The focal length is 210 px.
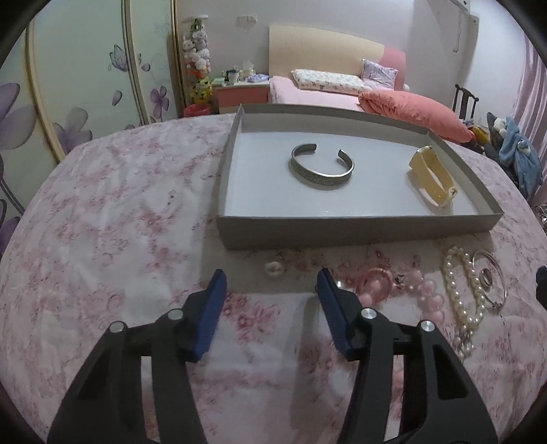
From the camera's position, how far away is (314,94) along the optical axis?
1347 mm

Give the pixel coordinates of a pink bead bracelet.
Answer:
(426, 295)

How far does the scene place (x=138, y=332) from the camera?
0.06m

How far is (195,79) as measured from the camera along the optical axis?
153.4 cm

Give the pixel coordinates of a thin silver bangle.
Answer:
(494, 277)

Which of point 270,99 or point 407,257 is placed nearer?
point 407,257

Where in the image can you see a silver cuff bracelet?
[323,166]

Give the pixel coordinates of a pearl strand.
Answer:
(462, 287)

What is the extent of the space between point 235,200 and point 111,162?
0.22 meters

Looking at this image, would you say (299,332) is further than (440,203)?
No

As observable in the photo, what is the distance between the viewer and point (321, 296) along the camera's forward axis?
10.7 cm

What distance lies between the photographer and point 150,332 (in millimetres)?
64

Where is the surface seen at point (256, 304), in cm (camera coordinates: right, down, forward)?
(-1.0, 5.0, 12.3)

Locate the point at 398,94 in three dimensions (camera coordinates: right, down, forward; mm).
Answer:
(783, -805, 958)

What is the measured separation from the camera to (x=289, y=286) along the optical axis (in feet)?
0.43

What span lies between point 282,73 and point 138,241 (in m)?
2.08

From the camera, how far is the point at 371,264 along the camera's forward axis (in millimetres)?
142

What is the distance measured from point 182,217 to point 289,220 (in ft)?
0.32

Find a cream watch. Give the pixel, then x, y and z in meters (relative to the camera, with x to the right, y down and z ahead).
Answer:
(432,179), at (0.175, -0.047, 0.178)

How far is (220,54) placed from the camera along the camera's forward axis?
4.856 ft

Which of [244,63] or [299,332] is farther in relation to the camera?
[244,63]

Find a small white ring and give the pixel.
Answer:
[274,269]

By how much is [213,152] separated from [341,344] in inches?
9.11
